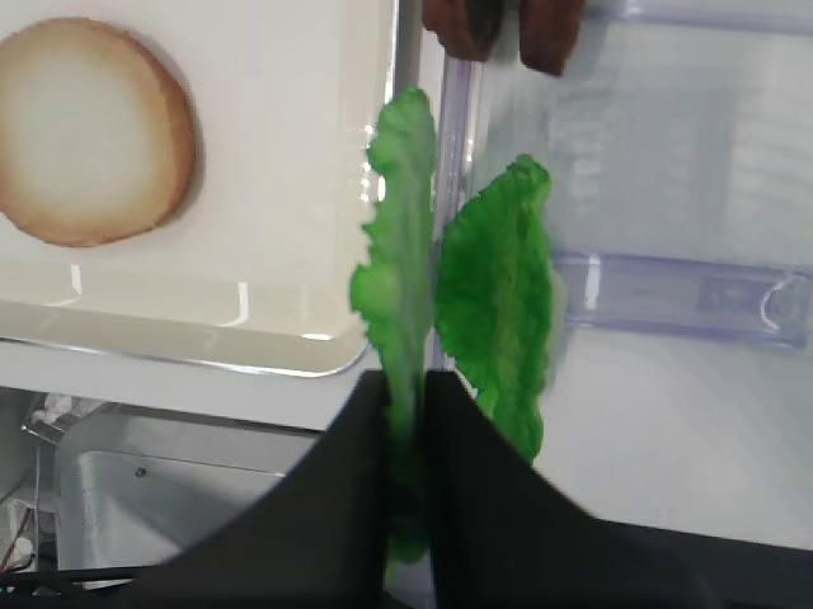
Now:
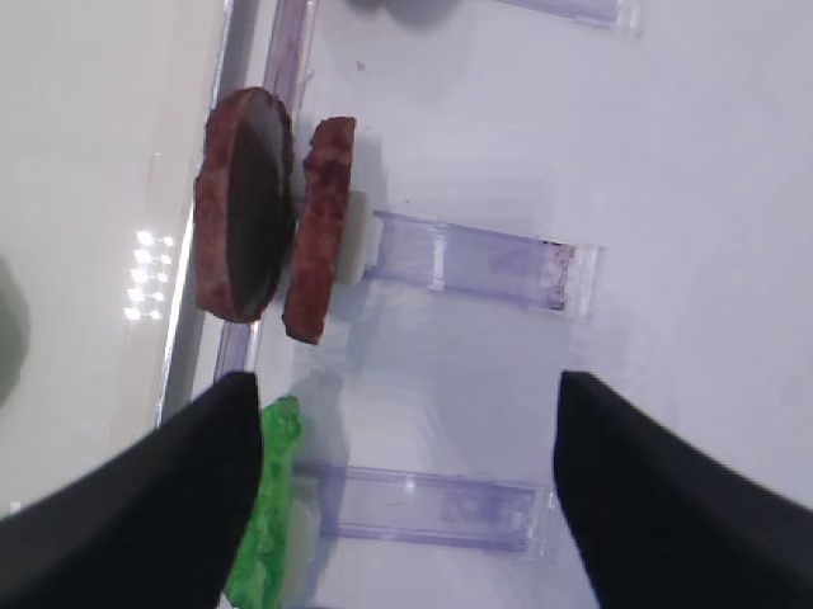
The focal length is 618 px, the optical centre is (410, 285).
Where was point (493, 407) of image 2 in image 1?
[767, 180]
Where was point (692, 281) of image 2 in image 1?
out of view
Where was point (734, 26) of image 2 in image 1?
out of view
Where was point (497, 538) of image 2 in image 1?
[764, 330]
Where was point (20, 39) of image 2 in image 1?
out of view
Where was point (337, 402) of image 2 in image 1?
[576, 182]
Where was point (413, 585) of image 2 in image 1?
[663, 376]
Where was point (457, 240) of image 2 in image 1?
out of view
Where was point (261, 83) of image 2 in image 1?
out of view
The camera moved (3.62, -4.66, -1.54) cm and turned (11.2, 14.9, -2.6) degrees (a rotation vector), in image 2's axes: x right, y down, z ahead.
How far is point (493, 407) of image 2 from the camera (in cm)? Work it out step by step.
Same point in image 1: (767, 180)
Lens distortion: small
Without the rotation = (767, 180) rotated by (-11.2, -14.9, 2.6) degrees = (575, 318)
Disparity in y = 318 - 407 = -89 px
Pixels from centre = 318 - 285 = 33 px
Depth = (focal length · move down - pixels from centre · move ahead) / disparity = (618 · (-4.66) - 33 · (-1.54)) / (-89) = (-2879.88 - (-50.82)) / (-89) = -2829.06 / (-89) = 31.8 cm
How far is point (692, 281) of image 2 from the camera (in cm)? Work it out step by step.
Same point in image 1: out of view, so can't triangulate
Estimated depth ≈ 33.1 cm
